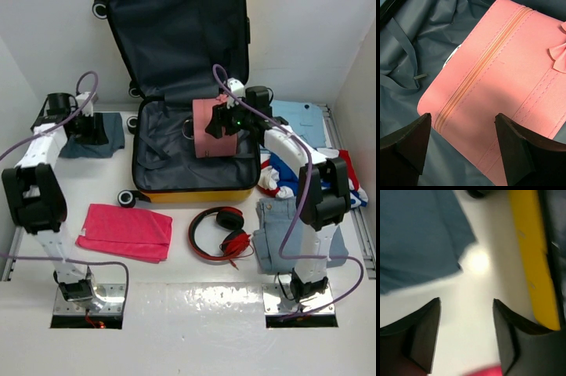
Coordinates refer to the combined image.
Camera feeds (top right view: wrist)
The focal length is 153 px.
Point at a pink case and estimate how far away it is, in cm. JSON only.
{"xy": [462, 118], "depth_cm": 16.2}
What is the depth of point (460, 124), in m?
0.162
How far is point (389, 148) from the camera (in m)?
0.069
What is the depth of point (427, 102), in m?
0.179
